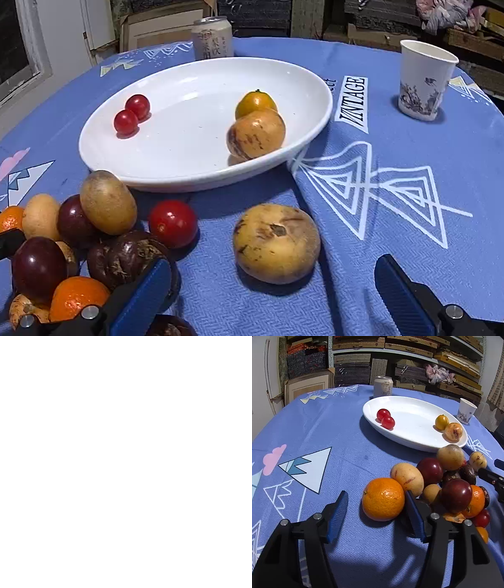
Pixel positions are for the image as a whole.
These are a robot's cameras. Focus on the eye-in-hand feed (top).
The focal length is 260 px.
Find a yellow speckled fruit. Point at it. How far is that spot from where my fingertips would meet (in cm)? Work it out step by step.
Where the fingertips would meet: pixel (276, 257), depth ≈ 12.9 cm
Yellow speckled fruit: pixel (277, 243), depth ≈ 12.2 cm
Forward = object depth − fingertip depth = 12.2 − 12.9 = -0.7 cm
Right of the fingertips ≈ 0.0 cm
Down from the fingertips ≈ -0.9 cm
Straight-line distance = √(forward² + right² + down²) = √((-0.7)² + 0.0² + (-0.9)²) = 1.1 cm
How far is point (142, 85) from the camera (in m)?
0.290
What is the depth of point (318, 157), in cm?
22.0
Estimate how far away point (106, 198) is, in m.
0.122
